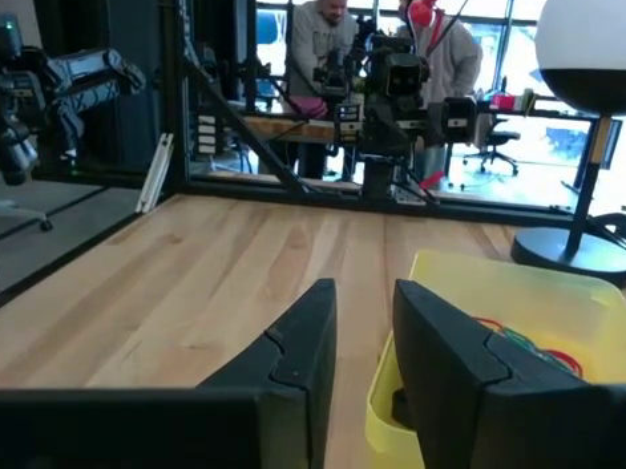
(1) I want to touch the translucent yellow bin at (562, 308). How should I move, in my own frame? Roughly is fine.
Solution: Right by 22 centimetres, down by 17 centimetres, forward by 27 centimetres.
